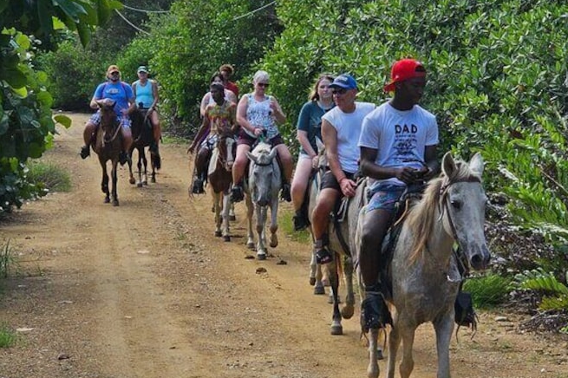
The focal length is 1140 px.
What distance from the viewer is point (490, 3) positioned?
14851 mm

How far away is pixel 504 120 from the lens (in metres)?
12.6

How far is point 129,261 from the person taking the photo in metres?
15.4

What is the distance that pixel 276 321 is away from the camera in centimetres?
1172

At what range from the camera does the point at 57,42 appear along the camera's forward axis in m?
10.3

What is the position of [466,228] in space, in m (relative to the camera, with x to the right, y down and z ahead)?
(1.12, 0.24, 7.01)

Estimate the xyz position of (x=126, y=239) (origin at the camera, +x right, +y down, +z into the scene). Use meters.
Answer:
(-2.39, 0.77, 17.20)

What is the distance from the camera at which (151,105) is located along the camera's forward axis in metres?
24.1

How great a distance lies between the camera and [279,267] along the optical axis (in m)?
14.9

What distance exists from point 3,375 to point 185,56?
2061 centimetres

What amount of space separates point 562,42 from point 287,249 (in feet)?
17.1

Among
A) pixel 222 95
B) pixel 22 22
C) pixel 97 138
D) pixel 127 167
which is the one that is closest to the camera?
pixel 22 22

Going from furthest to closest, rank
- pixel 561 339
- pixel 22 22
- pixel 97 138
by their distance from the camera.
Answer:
pixel 97 138 > pixel 561 339 > pixel 22 22

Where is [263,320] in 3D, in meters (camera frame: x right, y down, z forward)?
(-0.22, 1.36, 11.78)

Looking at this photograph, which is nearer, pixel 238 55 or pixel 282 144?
pixel 282 144

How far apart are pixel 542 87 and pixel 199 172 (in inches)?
275

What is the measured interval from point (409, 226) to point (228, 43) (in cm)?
2100

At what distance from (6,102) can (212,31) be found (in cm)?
1948

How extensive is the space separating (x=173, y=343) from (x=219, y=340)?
464mm

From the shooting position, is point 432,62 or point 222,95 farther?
point 222,95

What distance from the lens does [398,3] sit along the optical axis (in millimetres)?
15840

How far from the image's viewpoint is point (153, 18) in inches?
1585

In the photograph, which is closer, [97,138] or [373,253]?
[373,253]
